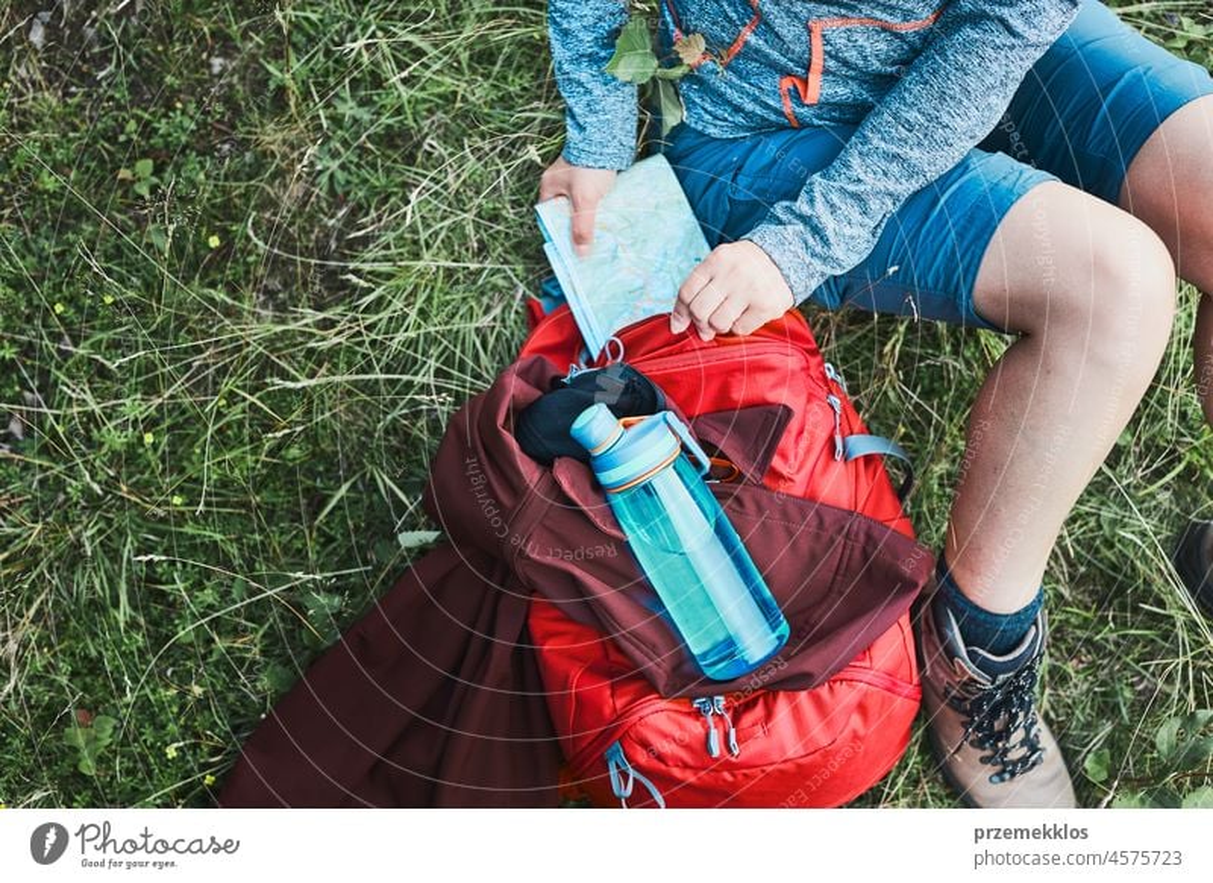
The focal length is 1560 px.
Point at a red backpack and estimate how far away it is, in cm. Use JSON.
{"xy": [748, 718], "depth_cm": 126.7}
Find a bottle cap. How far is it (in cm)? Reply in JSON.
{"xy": [625, 445], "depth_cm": 123.4}
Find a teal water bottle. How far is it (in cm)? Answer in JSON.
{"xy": [683, 540], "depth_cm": 126.2}
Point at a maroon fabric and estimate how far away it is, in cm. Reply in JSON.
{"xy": [566, 551], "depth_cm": 124.7}
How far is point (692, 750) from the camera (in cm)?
126.2
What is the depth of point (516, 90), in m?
1.48
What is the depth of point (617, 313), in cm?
134.2
